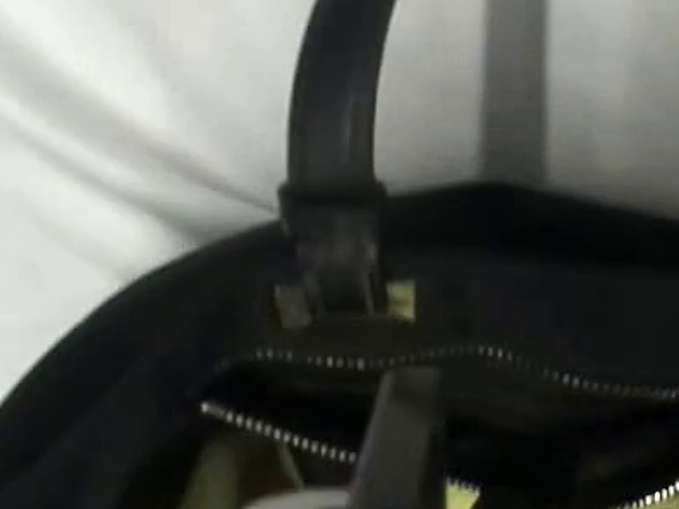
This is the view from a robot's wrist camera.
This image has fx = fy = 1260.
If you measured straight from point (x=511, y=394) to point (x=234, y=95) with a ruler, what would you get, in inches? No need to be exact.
5
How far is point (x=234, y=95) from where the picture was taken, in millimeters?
340
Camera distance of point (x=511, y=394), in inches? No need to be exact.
11
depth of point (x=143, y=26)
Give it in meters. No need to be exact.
0.34
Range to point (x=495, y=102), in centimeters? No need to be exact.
31
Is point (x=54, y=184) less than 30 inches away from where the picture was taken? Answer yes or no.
Yes.
